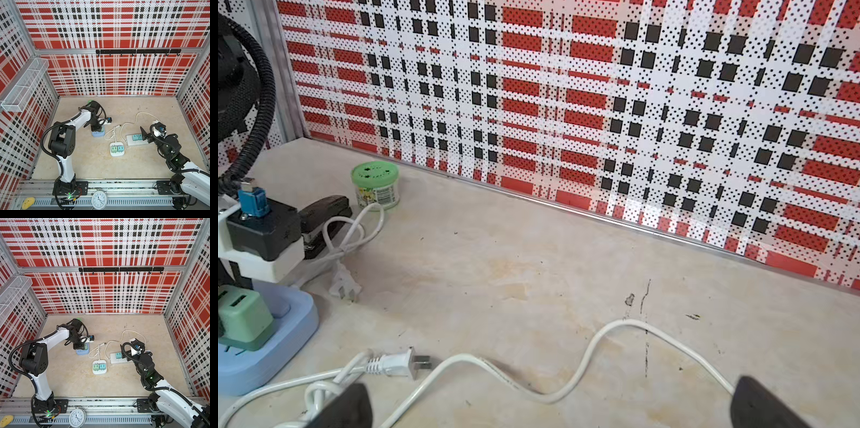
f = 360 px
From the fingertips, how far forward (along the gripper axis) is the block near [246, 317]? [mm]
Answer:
169 mm
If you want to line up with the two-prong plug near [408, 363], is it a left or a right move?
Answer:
left
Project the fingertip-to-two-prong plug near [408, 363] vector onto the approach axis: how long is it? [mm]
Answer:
171 mm
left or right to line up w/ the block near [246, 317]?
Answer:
left
